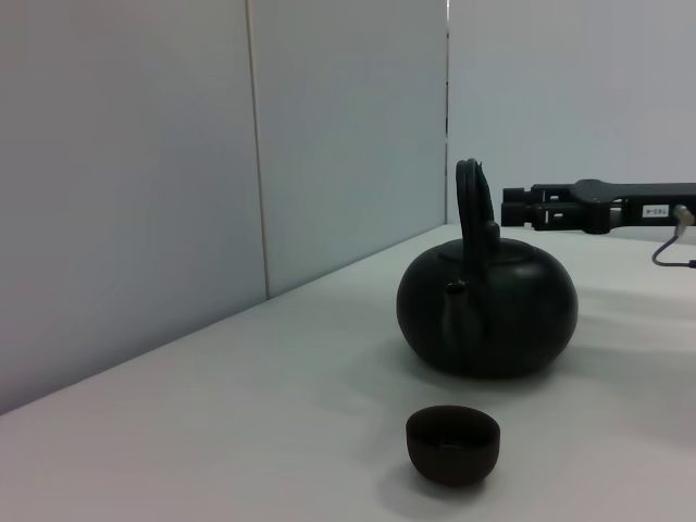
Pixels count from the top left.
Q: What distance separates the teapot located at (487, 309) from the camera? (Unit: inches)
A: It's roughly 17.6 inches from the lens.
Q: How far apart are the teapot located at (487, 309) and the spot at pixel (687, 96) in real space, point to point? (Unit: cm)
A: 51.6 centimetres or so.
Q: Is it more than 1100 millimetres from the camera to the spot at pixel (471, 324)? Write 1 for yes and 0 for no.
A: 0
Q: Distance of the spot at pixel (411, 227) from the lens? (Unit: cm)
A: About 91.4 centimetres.
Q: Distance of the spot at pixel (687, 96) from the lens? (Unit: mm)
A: Roughly 791 millimetres from the viewpoint.
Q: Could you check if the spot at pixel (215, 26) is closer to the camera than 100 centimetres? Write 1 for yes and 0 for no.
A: 1
